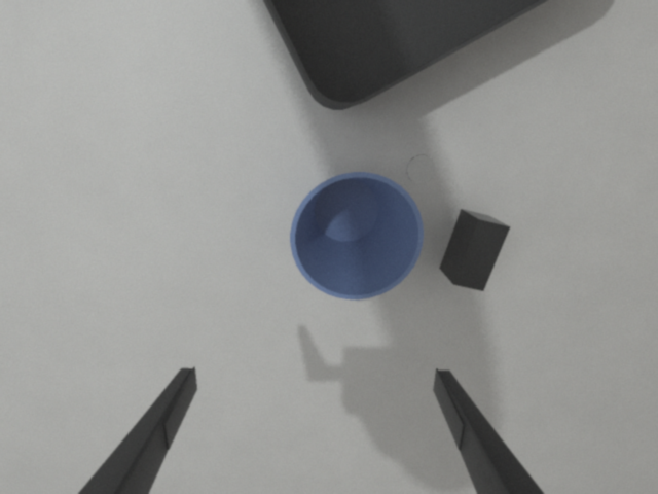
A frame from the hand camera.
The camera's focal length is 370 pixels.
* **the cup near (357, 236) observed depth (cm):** 29.1
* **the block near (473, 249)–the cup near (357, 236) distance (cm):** 8.7
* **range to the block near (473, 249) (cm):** 26.8
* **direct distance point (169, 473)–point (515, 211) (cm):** 41.1
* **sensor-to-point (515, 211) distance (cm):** 29.4
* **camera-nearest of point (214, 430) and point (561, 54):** point (561, 54)
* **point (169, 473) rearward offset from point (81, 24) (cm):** 12.9
